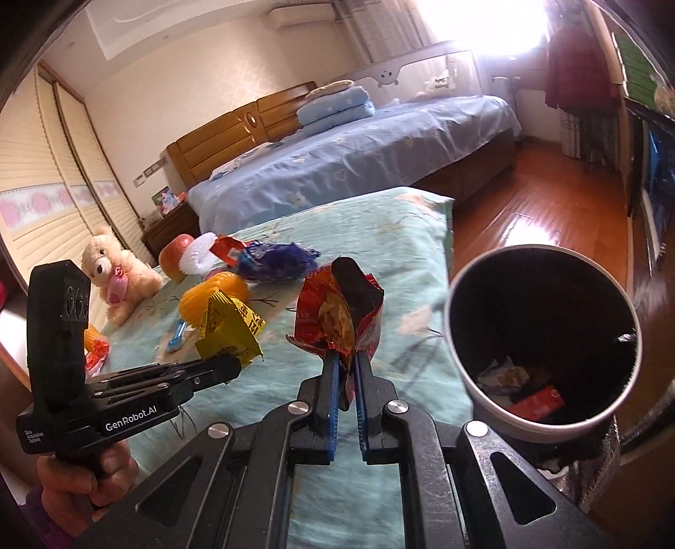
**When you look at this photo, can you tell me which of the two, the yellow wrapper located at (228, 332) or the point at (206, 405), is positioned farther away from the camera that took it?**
the point at (206, 405)

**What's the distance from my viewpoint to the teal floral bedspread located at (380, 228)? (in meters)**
around 0.31 m

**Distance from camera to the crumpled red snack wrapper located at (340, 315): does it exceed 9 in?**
no

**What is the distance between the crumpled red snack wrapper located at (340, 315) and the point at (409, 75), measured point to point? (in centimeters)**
around 232 cm

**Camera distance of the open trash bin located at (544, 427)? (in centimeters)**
around 11 cm

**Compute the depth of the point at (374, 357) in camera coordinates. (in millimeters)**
around 173 mm

